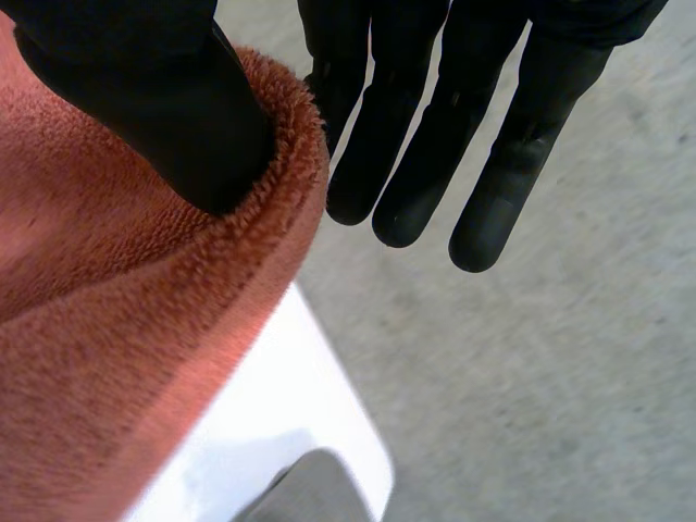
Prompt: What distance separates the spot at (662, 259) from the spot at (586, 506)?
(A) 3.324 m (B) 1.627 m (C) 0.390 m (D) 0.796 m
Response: C

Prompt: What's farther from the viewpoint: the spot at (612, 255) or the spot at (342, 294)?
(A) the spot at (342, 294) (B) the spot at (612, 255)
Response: A

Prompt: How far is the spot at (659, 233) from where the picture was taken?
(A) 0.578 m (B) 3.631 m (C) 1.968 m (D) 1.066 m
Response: A

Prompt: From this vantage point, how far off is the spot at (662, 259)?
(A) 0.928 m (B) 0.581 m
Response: B

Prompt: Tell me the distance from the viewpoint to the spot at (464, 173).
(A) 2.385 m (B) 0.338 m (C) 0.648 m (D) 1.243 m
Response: C

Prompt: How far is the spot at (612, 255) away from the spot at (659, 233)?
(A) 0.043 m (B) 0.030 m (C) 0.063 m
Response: C

